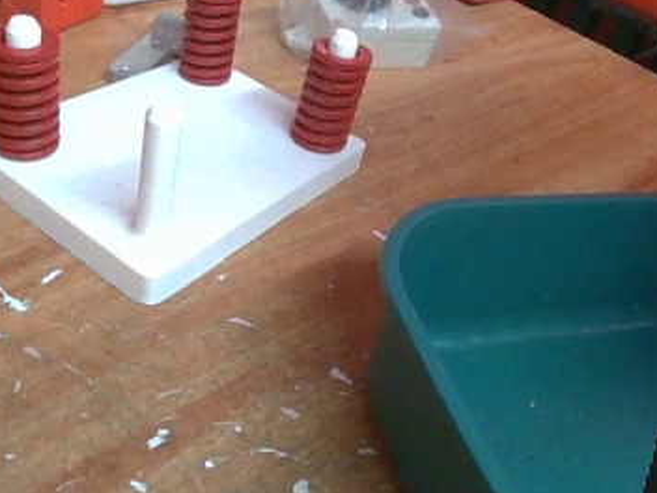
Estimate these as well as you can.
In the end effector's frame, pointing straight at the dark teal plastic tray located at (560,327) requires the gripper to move down.
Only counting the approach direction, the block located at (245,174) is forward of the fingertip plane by 24.3 cm.
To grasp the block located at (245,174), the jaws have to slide left.
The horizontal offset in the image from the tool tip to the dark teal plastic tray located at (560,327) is 11.4 cm to the right.
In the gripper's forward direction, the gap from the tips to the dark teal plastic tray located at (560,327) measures 19.1 cm.
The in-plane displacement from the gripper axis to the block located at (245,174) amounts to 2.6 cm to the left and 6.2 cm down.
